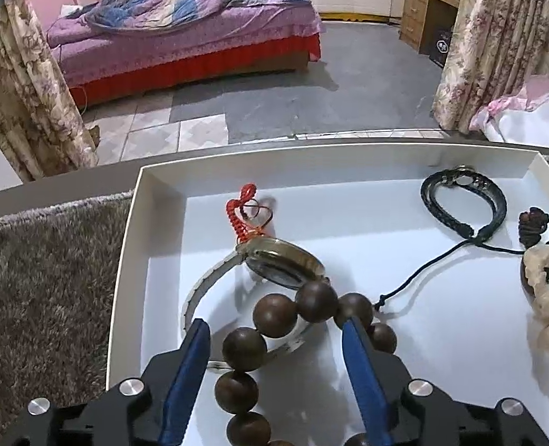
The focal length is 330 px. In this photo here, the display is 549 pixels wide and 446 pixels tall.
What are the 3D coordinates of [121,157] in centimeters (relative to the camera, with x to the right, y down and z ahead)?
(-76.9, -33.9, 150.0)

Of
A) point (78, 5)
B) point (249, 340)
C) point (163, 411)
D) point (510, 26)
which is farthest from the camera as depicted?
point (78, 5)

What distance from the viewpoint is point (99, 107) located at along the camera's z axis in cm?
188.9

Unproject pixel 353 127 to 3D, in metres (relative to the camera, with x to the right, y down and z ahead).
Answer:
(0.396, -0.487, 1.576)

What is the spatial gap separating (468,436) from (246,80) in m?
2.123

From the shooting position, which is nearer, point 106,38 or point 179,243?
point 179,243

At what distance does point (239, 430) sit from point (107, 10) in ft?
7.532

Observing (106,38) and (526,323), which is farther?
(106,38)

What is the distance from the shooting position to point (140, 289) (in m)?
0.177

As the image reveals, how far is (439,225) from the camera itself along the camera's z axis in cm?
21.1

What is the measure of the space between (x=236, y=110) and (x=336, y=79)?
2.348ft

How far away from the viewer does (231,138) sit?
5.041 feet

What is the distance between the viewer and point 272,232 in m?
0.210

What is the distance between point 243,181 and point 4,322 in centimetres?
20.8

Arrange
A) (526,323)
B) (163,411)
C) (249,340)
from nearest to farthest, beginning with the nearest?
(163,411) → (249,340) → (526,323)

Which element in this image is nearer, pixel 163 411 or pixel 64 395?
pixel 163 411

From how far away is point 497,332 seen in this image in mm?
159

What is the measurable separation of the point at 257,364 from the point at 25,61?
136.7 cm

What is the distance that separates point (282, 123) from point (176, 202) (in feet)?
4.817

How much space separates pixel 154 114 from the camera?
1736mm

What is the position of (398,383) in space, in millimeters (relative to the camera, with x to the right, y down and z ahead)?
(34, 44, 77)

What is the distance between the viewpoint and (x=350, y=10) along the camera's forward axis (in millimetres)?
2841

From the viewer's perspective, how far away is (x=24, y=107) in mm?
996
